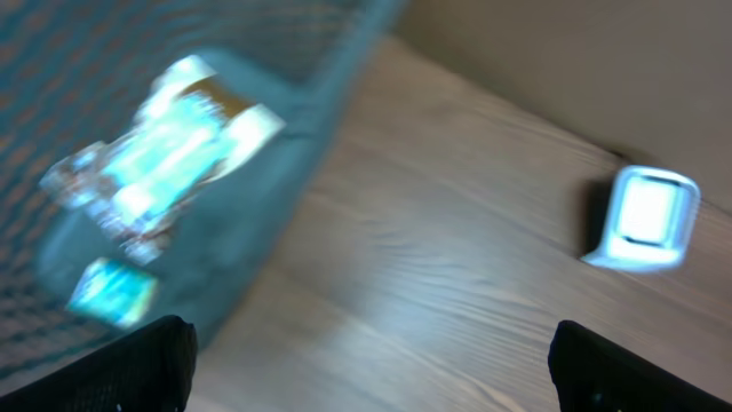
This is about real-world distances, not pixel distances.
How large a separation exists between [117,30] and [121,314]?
296 millimetres

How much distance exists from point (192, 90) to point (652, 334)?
0.678 metres

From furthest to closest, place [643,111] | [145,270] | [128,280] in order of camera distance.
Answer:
[643,111] > [145,270] > [128,280]

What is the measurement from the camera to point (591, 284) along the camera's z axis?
1.647 ft

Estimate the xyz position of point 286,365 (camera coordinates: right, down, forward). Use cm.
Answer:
(-9.8, 19.2, 44.8)

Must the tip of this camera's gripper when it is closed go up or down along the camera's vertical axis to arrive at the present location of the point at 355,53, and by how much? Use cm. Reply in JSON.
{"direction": "up", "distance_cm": 12.8}

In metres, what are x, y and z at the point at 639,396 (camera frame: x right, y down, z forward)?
(0.049, 0.034, 0.066)

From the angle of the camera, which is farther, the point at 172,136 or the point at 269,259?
the point at 269,259

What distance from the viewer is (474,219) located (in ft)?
1.669

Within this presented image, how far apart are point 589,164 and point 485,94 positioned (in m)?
0.184

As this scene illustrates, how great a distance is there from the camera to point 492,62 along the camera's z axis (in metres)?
0.516

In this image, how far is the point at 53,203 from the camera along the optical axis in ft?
1.329

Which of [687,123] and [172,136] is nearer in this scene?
[172,136]

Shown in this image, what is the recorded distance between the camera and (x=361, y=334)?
1.518ft

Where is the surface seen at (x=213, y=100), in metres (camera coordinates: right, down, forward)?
(-0.192, -0.134, 0.462)

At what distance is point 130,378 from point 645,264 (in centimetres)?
56.6

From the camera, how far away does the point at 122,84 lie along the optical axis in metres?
0.415

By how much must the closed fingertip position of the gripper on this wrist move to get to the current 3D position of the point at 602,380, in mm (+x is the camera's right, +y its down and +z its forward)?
(49, 2, -19)

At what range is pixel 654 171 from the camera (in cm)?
44.4

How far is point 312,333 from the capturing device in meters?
0.458

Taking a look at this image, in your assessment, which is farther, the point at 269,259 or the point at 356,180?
the point at 356,180

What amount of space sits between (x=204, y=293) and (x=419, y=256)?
0.875 ft

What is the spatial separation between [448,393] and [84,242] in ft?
1.541

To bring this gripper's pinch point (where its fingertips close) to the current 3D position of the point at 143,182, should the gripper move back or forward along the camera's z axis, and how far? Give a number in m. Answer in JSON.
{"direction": "forward", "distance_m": 0.296}

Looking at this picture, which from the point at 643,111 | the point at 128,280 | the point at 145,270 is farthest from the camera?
the point at 643,111

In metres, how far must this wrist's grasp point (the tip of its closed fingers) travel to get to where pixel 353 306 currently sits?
0.386

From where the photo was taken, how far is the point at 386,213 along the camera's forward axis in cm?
50.0
